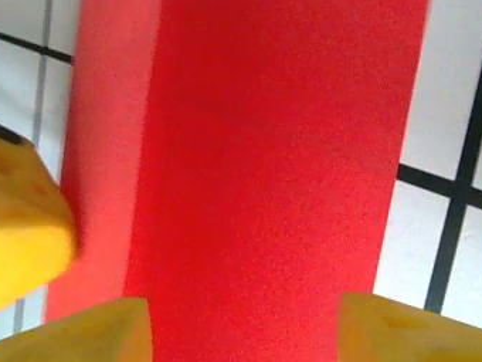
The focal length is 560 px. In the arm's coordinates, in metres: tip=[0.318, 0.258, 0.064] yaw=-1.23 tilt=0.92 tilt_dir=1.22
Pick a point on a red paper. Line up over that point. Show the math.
Red paper: pixel (234, 146)
Spot straight below the gripper: (403, 274)
Error right in the picture ≈ -0.053 m
Error up in the picture ≈ 0.031 m
Picture right, in the arm's axes = (cos(yaw), sin(yaw)) = (cos(-1.23), sin(-1.23)) = (0.334, -0.942)
Picture up, in the arm's axes = (-sin(yaw), cos(yaw)) = (0.942, 0.334)
Move = error right · picture right + error up · picture up = -0.053 · (0.334, -0.942) + 0.031 · (0.942, 0.334) = (0.011, 0.060) m
Goal = tip + move = (0.318, 0.258) + (0.011, 0.060) = (0.329, 0.318) m
Length of the move = √(0.011² + 0.060²) = 0.061 m
Lined up to begin with (within 0.02 m)? 0.061 ≥ 0.02, so no
